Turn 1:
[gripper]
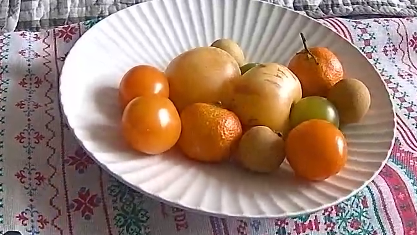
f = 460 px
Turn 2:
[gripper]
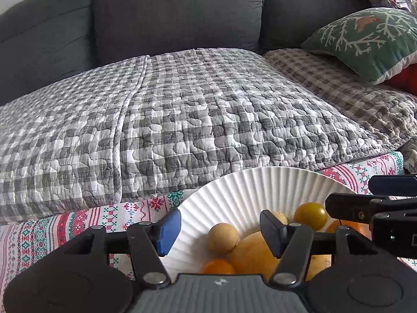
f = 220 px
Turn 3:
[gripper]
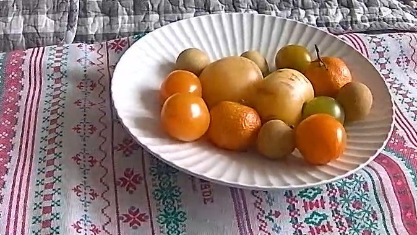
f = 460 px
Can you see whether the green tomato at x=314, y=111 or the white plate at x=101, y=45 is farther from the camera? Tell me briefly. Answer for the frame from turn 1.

I think the white plate.

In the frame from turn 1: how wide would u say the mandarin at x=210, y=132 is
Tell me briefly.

Approximately 0.03 meters.

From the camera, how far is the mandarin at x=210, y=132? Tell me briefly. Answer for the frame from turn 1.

Roughly 0.26 meters from the viewpoint.

